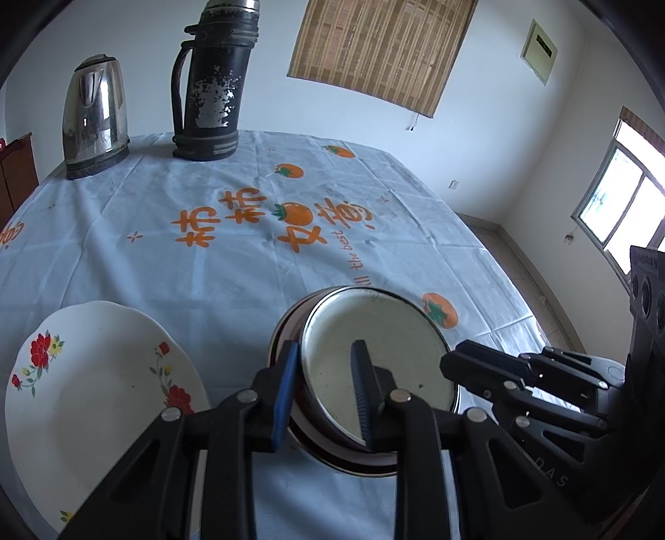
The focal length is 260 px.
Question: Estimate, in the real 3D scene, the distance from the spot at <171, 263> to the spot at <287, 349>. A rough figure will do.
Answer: 0.18 m

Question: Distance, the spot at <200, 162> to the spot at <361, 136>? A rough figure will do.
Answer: 1.62 m

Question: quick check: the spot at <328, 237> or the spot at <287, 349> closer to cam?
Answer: the spot at <287, 349>

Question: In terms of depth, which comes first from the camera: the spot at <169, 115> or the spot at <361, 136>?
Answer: the spot at <169, 115>

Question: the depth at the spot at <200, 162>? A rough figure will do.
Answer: 0.38 m

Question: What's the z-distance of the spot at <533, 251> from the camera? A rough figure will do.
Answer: 2.32 m

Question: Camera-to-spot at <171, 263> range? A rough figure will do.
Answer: 0.22 m

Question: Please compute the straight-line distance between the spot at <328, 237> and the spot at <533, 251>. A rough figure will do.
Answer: 3.25 m

